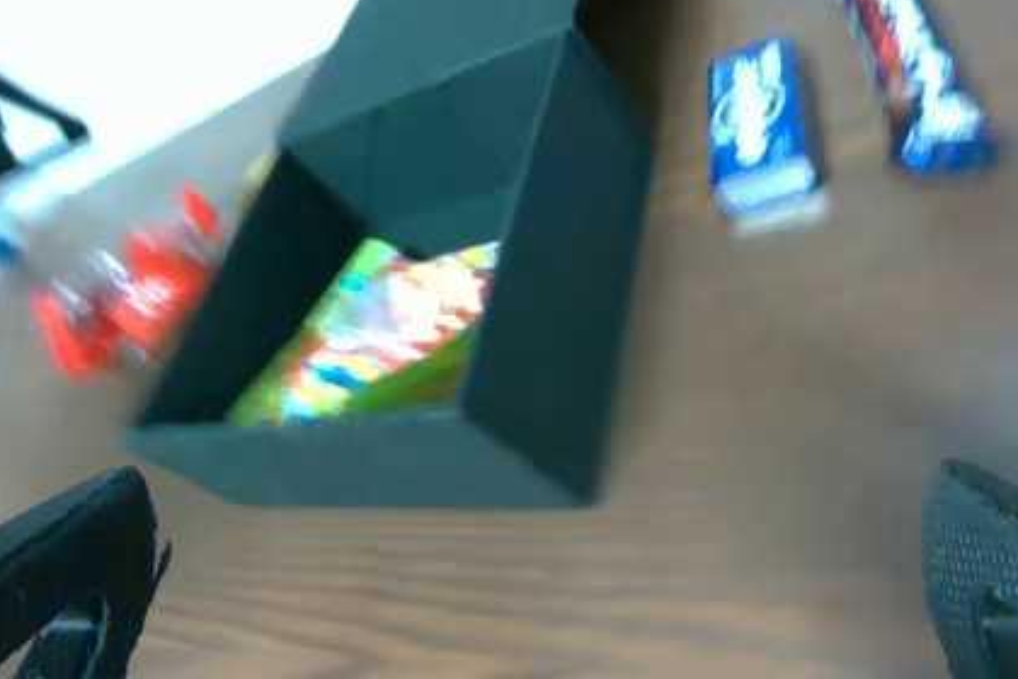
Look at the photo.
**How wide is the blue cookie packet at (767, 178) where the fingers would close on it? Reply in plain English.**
Just about 3.8 centimetres.

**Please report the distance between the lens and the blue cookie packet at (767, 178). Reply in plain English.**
The camera is 30.7 centimetres from the blue cookie packet at (767, 178).

